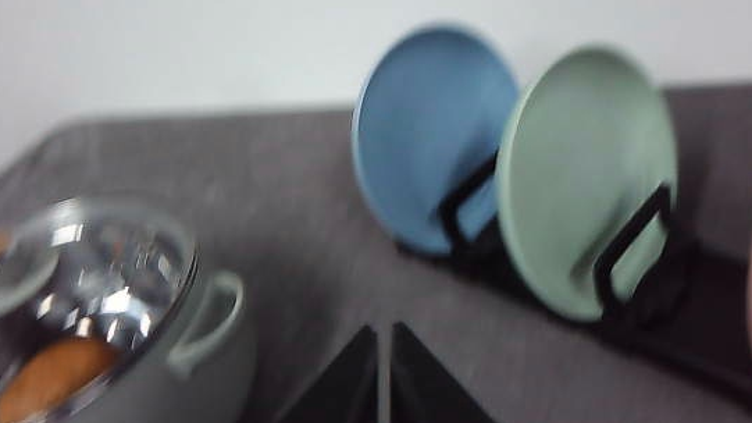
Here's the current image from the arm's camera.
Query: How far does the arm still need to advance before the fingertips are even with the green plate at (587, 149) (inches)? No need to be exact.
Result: 14
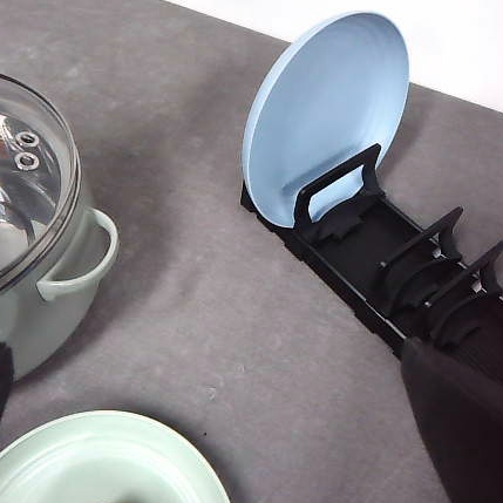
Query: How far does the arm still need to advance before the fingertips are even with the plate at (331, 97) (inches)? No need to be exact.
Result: 16
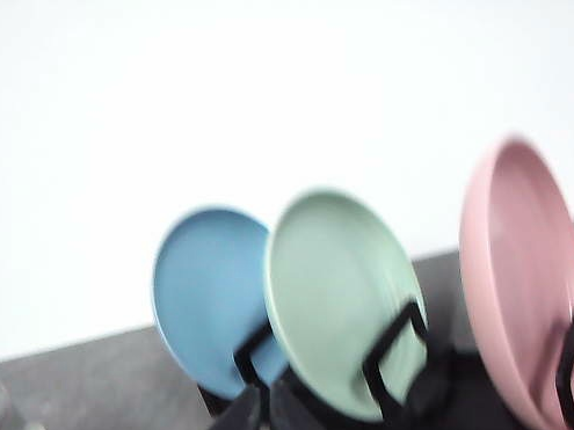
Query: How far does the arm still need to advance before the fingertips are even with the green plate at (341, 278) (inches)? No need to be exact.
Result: 14
